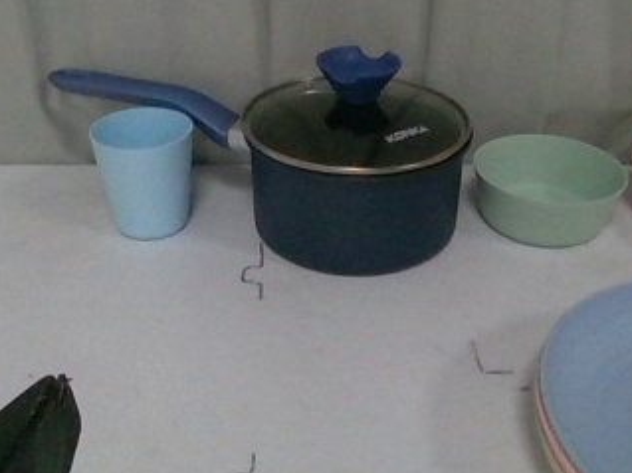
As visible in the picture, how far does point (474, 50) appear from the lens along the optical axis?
631mm

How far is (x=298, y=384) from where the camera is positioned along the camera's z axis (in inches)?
18.77

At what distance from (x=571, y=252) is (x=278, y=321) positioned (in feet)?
0.774

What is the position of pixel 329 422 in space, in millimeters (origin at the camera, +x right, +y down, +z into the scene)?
(8, 105, 451)

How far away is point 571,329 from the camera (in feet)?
1.517

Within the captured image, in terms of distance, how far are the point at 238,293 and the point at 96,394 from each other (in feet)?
0.415

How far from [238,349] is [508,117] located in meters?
0.318

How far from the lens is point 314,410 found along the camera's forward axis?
0.459m

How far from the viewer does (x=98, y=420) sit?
451mm

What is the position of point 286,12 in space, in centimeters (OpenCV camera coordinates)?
(-2.3, -17.4, 61.2)

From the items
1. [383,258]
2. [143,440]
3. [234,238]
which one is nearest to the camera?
[143,440]

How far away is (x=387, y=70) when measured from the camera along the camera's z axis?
1.848ft

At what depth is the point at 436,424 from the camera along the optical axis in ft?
1.474

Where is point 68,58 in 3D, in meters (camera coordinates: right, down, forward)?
(-0.203, -0.147, 0.644)

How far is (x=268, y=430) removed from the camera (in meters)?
0.445

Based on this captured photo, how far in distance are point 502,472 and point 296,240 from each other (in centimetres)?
22.4

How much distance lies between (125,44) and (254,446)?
0.355 m

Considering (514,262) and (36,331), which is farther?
(514,262)

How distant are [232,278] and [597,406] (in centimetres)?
26.0

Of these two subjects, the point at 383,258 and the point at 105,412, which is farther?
the point at 383,258

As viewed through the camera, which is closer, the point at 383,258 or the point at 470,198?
the point at 383,258

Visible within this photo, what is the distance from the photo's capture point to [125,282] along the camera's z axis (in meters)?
0.566

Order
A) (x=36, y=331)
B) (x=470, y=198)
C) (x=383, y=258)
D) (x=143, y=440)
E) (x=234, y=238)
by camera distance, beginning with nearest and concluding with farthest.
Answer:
(x=143, y=440), (x=36, y=331), (x=383, y=258), (x=234, y=238), (x=470, y=198)
